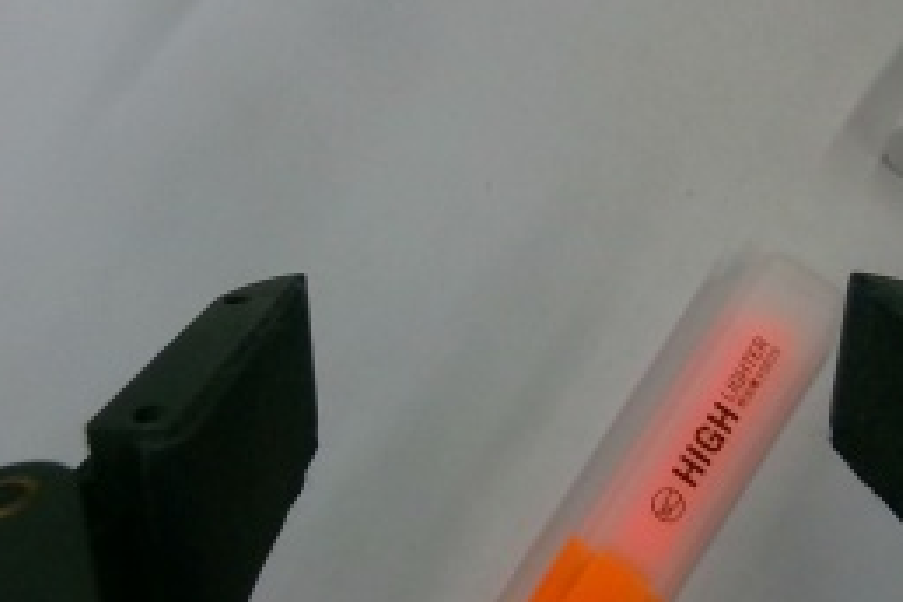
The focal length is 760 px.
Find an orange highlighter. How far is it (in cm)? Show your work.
Pixel: (621, 547)
Opposite edges: (600, 450), (717, 526)
Size in pixels = √((717 - 600)² + (526 - 450)²) = 140 px
Actual size ≈ 3.1 cm
Depth = focal length · actual size / size in pixels = 760 · 3.1 / 140 = 16.8 cm
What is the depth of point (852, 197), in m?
0.194
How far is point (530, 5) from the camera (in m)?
0.211
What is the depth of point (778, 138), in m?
0.199
